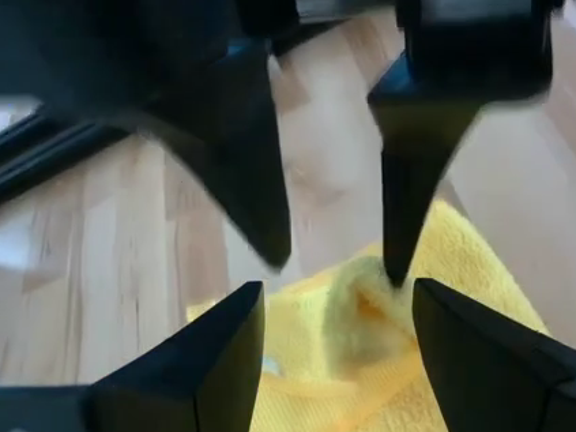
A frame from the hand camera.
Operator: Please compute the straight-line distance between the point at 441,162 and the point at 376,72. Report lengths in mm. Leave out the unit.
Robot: 190
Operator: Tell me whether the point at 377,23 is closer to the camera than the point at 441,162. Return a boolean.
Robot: False
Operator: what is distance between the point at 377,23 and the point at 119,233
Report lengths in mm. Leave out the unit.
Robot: 227
